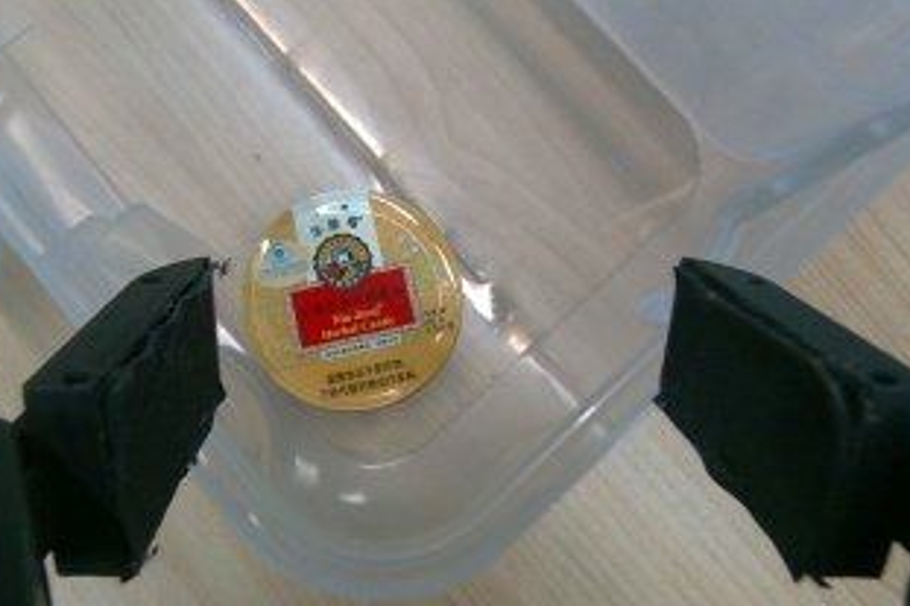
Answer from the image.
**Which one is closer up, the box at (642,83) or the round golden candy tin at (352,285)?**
round golden candy tin

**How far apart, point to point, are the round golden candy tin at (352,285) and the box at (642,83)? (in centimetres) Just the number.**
13.4

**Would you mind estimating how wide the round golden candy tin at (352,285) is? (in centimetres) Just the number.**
6.7

